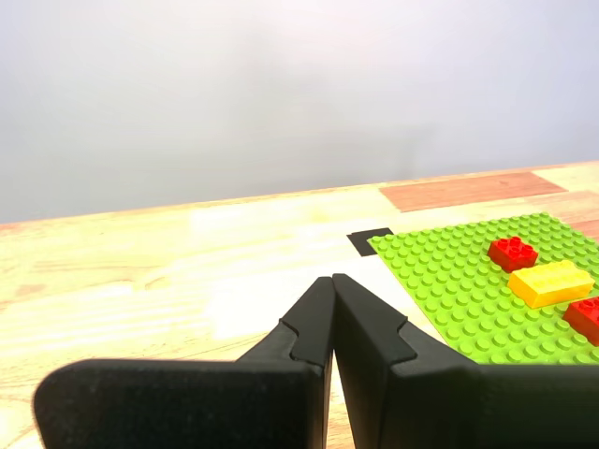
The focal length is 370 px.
Question: I'd like the real length of the yellow brick @ (554,282), please. I need it in mm. A rough figure will do.
Answer: 70 mm

Question: For the log: distance between the yellow brick @ (554,282) and the green baseplate @ (444,267)? I need it in mm. A rough figure will do.
Answer: 94 mm

